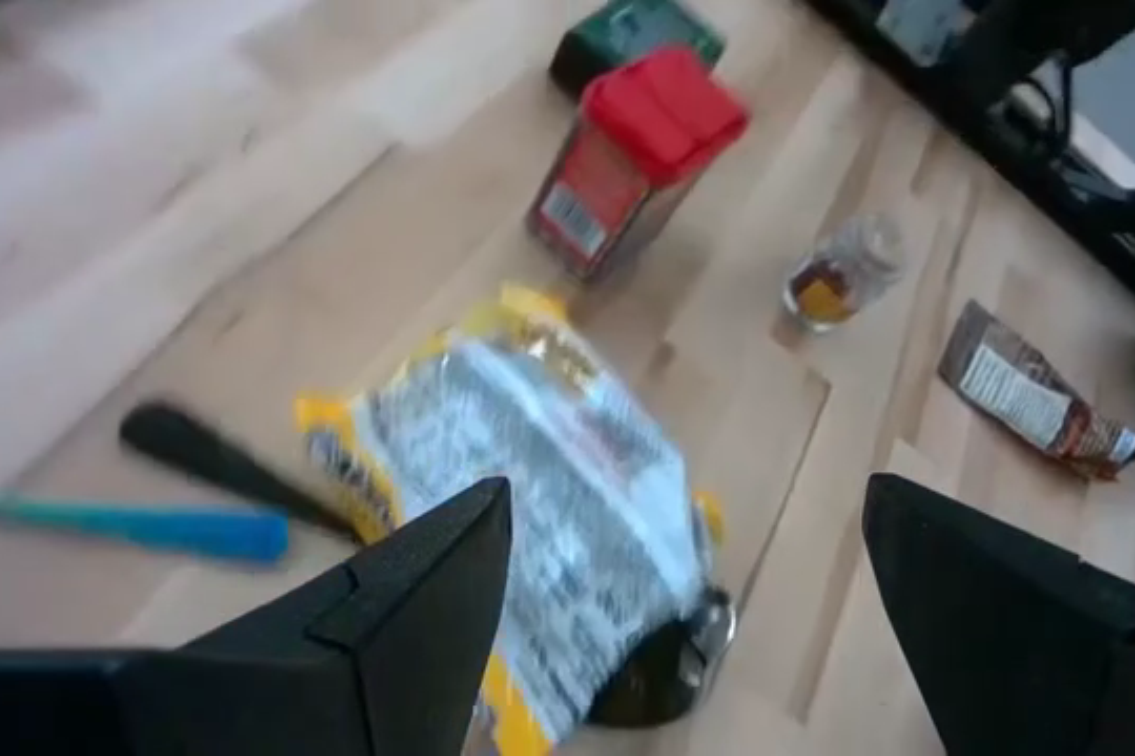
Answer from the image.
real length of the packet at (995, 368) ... 11.8 cm.
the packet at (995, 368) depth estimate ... 40.2 cm.
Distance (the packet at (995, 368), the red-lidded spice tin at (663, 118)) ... 27.0 cm.
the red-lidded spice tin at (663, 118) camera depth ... 25.0 cm.
